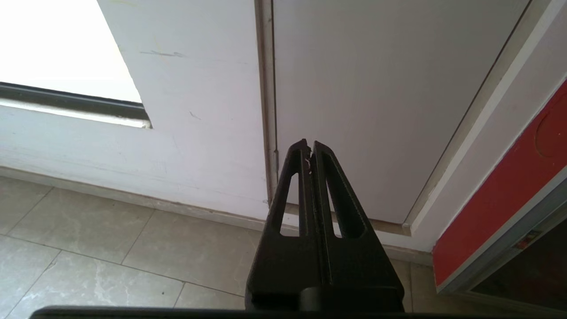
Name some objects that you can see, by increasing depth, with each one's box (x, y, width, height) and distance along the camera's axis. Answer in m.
- red panel: [433, 82, 134, 204]; 0.606 m
- white door: [273, 0, 254, 223]; 0.703 m
- window: [0, 0, 148, 120]; 0.906 m

